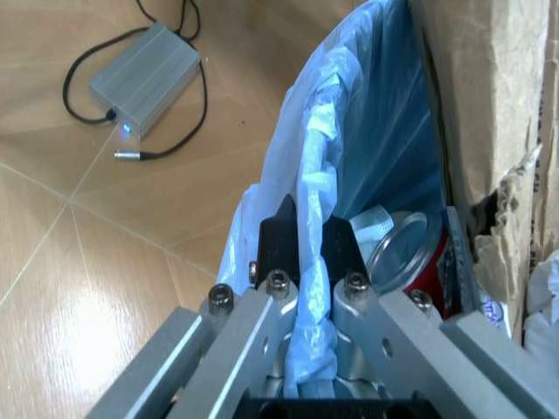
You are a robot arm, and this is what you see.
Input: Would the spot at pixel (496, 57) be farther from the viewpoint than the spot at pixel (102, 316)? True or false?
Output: False.
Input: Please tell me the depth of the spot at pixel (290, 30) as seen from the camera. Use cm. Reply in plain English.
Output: 104 centimetres.
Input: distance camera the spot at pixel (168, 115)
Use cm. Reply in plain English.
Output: Around 71 centimetres.
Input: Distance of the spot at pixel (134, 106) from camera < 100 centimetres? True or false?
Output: True.
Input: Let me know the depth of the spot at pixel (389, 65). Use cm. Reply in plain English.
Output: I'd say 16 centimetres.
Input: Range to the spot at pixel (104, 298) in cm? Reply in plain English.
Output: Looks like 52 centimetres.
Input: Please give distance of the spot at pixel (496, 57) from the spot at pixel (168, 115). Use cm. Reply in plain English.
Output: Close to 71 centimetres.
